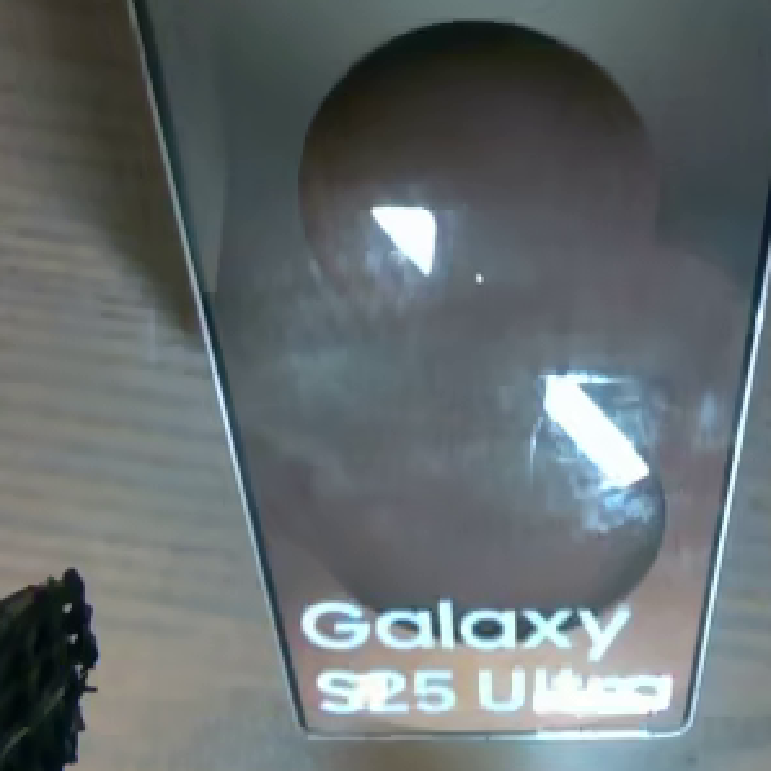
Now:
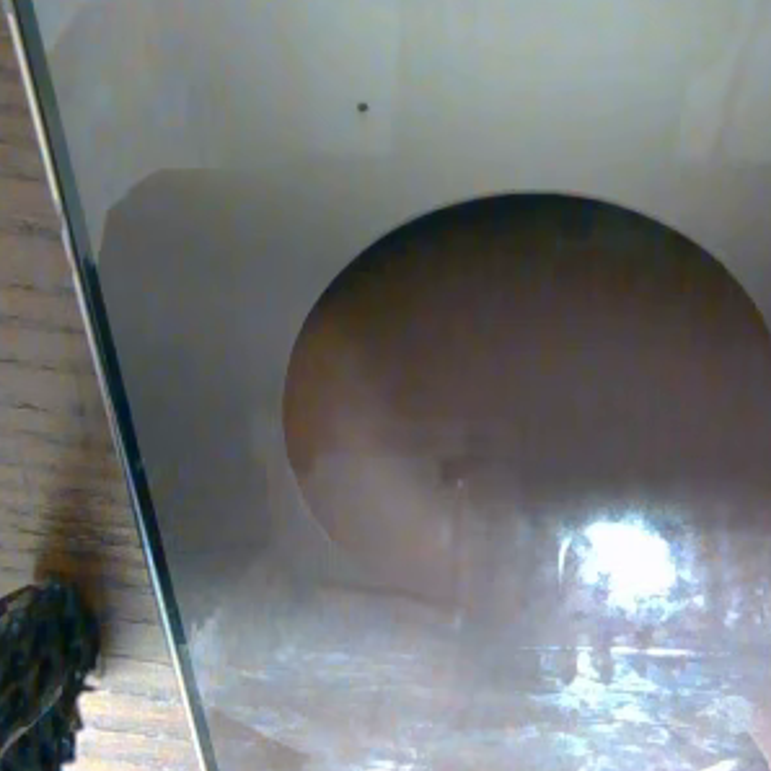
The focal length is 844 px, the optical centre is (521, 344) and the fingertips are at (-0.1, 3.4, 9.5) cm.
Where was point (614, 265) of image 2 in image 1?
[529, 73]
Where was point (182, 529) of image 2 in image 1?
[223, 281]
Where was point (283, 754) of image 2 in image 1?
[300, 468]
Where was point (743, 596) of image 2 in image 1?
[636, 341]
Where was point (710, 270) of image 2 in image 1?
[600, 85]
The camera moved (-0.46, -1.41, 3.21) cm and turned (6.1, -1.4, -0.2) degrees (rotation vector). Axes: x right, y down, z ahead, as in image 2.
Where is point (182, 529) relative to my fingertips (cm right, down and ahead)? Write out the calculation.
Same point in image 1: (223, 281)
Lens distortion: small
Without the rotation = (223, 281) rotated by (-6.1, 1.4, 0.2) degrees = (247, 370)
Disparity in y = 370 - 529 = -159 px
Pixels from centre = 370 - 344 = 26 px
Depth = (focal length · move down - pixels from centre · move ahead) / disparity = (844 · (-1.41) - 26 · 3.21) / (-159) = (-1190.04 - 83.46) / (-159) = -1273.5 / (-159) = 8.0 cm
Right of the camera = (x - centre x) · depth / focal length = (182 - 521) · 8.0 / 844 = -3.2 cm
Down from the camera = (y - centre y) · depth / focal length = (529 - 344) · 8.0 / 844 = 1.8 cm
Offset = (right, down, depth) - fingertips = (-3.2, 1.8, 8.0) - (-0.1, 3.4, 9.5) = (-3.1, -1.6, -1.5) cm
Between the fingers? no
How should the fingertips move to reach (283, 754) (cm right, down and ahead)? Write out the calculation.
Same point in image 1: (300, 468)
Lens distortion: small
Without the rotation = (300, 468) rotated by (-6.1, 1.4, 0.2) degrees = (317, 560)
Disparity in y = 560 - 754 = -194 px
Pixels from centre = 560 - 344 = 216 px
Depth = (focal length · move down - pixels from centre · move ahead) / disparity = (844 · (-1.41) - 216 · 3.21) / (-194) = (-1190.04 - 693.36) / (-194) = -1883.4 / (-194) = 9.7 cm
Right of the camera = (x - centre x) · depth / focal length = (283 - 521) · 9.7 / 844 = -2.7 cm
Down from the camera = (y - centre y) · depth / focal length = (754 - 344) · 9.7 / 844 = 4.7 cm
Offset = (right, down, depth) - fingertips = (-2.7, 4.7, 9.7) - (-0.1, 3.4, 9.5) = (-2.6, 1.3, 0.2) cm
Between the fingers? maybe
